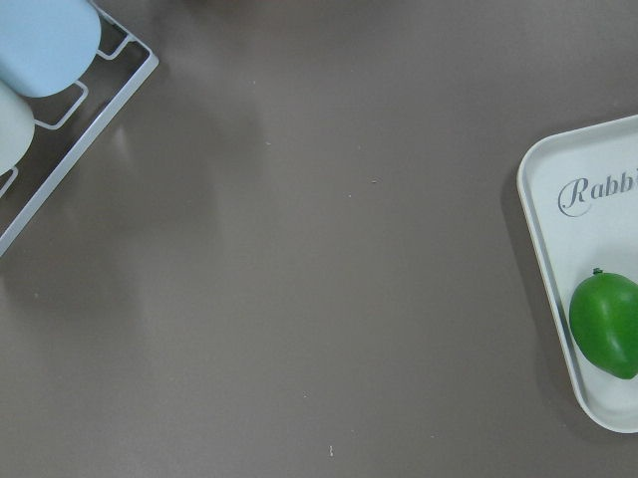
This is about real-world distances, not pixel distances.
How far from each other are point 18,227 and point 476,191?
0.367 meters

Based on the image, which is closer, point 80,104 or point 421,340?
point 421,340

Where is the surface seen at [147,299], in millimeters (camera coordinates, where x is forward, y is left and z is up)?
(367, 136, -46)

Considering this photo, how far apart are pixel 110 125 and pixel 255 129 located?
122 millimetres

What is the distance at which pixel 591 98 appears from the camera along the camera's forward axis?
358mm

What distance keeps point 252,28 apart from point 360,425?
327 mm

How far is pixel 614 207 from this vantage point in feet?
1.142

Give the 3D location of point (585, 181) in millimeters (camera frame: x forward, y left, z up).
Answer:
(351, -202, 46)

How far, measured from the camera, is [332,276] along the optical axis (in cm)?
35.9

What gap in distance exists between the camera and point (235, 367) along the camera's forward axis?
35.8 centimetres

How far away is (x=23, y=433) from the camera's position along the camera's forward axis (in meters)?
0.364

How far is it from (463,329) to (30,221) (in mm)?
356

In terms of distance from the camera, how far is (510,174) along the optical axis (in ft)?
1.172

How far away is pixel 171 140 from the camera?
37.7cm

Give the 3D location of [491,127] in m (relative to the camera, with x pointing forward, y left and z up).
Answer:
(0.361, -0.134, 0.089)

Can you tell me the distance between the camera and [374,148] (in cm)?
36.6

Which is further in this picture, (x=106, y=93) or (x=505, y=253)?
(x=106, y=93)

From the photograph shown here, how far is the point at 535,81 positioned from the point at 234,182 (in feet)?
0.819

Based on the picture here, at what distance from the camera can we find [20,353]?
1.213ft

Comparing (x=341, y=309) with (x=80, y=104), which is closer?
(x=341, y=309)

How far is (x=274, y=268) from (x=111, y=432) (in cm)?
18.0
